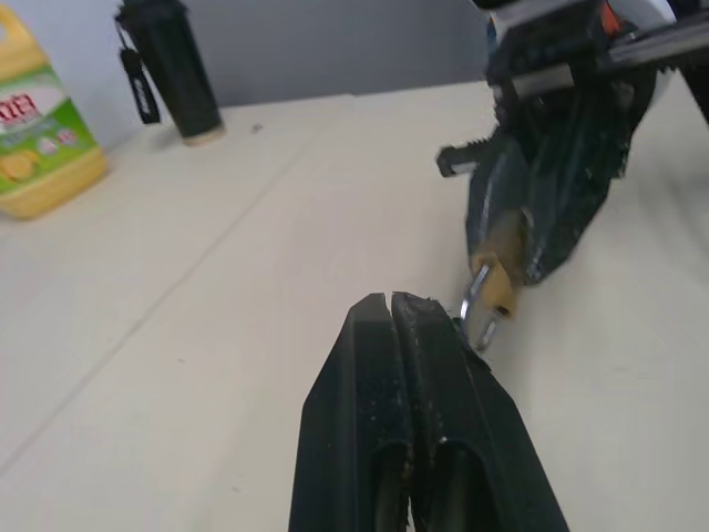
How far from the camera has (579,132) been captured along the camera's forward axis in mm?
126

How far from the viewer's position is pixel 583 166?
0.391 feet

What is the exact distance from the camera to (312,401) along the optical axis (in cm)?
6.7

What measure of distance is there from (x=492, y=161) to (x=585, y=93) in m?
0.036

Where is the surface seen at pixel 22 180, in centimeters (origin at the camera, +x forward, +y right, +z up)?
(53.9, -41.3, 11.4)

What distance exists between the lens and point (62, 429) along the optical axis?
264 millimetres

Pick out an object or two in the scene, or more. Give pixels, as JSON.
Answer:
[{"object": "shackle", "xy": [478, 316]}]

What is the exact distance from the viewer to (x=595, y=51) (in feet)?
0.418

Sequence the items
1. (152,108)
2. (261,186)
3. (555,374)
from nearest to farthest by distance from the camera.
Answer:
(555,374), (261,186), (152,108)

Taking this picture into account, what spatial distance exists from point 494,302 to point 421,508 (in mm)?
56

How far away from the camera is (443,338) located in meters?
0.073

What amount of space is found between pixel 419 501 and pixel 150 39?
66.0cm

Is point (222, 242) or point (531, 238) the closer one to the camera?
point (531, 238)

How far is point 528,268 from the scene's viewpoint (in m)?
0.109

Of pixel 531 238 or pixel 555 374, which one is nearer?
pixel 531 238

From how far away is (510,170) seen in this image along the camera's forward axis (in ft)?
0.416

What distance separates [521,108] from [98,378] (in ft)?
0.984

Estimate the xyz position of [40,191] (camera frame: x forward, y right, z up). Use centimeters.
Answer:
(55.6, -40.2, 10.3)
